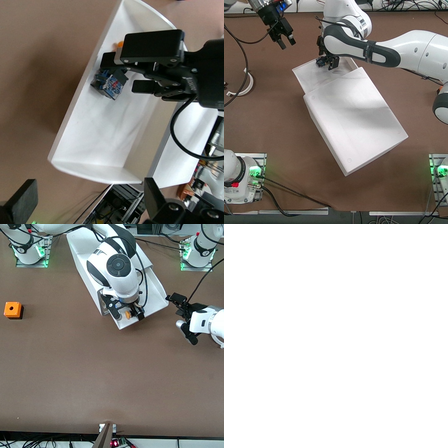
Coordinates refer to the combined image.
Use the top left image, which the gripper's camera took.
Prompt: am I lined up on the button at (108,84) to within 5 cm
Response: No.

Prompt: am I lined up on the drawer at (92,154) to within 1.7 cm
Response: No.

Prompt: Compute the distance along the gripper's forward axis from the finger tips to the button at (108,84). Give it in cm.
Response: About 12.7 cm.

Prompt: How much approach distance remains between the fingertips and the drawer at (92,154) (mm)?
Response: About 175 mm.

